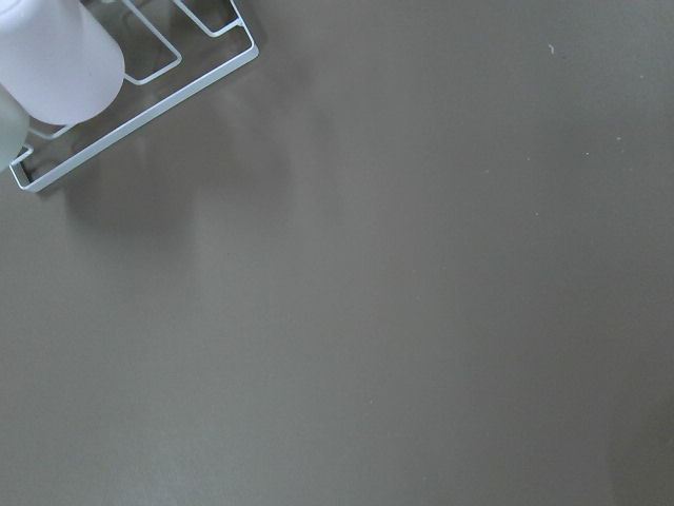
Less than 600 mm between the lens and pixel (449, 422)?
Yes.
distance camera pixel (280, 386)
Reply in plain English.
Its depth is about 390 mm.
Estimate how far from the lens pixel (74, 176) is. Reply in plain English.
That's 418 mm.
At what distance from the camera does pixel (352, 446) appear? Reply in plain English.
The depth is 381 mm.
